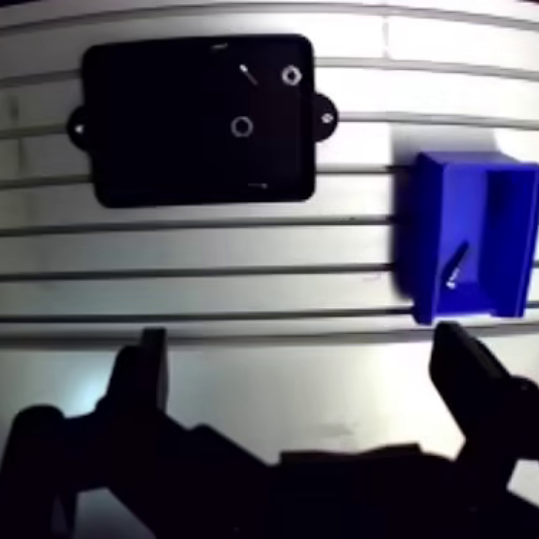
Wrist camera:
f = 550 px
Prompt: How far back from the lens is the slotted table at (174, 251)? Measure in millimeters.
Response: roughly 532 millimeters

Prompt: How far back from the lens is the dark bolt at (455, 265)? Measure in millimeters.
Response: roughly 516 millimeters

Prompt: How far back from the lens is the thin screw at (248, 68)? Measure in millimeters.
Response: roughly 454 millimeters

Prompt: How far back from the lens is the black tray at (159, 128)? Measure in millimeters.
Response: roughly 480 millimeters

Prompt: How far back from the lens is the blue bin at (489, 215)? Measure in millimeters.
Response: roughly 495 millimeters

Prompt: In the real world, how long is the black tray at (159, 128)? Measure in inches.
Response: roughly 9.5 inches

